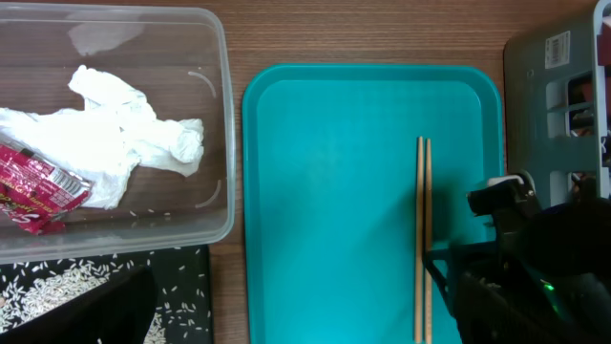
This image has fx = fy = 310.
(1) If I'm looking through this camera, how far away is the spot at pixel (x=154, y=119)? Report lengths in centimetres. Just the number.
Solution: 30.8
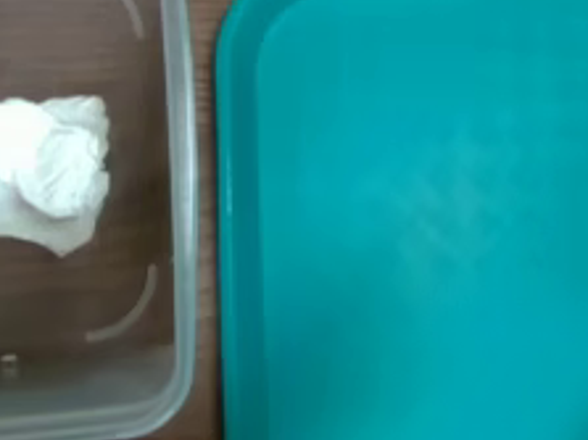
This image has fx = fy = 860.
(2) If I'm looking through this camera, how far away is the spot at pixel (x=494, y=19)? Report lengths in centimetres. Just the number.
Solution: 35.1
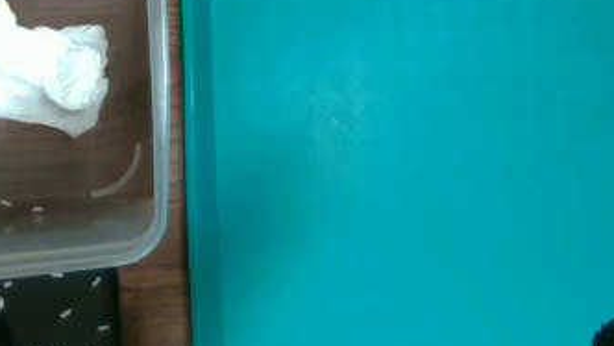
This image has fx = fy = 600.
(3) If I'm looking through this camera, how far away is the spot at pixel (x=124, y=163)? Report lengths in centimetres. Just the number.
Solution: 33.6
